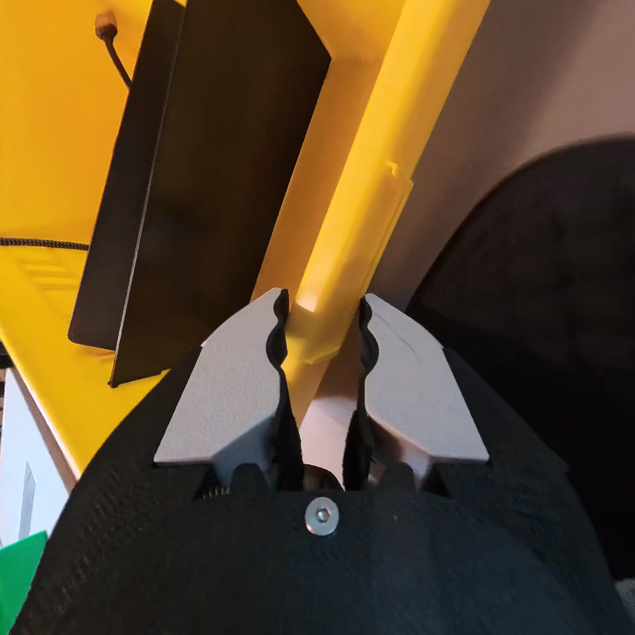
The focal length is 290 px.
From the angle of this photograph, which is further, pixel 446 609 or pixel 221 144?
pixel 221 144

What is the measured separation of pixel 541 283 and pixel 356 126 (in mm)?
114

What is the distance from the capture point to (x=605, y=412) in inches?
3.50

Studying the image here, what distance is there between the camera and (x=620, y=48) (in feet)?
0.314

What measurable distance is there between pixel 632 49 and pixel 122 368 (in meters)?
0.240

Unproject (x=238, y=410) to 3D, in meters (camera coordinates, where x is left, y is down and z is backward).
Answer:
(0.020, 0.023, -0.073)

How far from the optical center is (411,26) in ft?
0.280

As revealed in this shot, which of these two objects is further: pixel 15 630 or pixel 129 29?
pixel 129 29

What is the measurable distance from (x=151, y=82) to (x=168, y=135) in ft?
0.239

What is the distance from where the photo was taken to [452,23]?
8.6 centimetres

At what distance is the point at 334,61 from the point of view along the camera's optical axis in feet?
0.489

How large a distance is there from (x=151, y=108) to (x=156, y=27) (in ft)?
0.122

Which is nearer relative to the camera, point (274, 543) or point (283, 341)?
point (274, 543)

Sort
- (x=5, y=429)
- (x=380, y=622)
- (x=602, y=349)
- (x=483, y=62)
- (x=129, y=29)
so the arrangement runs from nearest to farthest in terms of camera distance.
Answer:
(x=380, y=622) < (x=602, y=349) < (x=483, y=62) < (x=129, y=29) < (x=5, y=429)

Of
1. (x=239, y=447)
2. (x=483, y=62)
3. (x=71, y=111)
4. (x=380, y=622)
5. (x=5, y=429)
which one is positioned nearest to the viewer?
(x=380, y=622)

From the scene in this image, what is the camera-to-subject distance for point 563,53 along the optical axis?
104 millimetres

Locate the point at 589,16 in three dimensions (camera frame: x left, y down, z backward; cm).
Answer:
(-9.6, -10.7, -10.0)

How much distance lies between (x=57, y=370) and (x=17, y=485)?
59.7 cm

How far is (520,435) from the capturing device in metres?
0.065

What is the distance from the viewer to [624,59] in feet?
0.313

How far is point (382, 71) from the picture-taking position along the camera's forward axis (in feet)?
0.296

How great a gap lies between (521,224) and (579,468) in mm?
84

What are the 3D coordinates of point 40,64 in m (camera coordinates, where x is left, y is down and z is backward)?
(0.192, -0.176, -0.208)
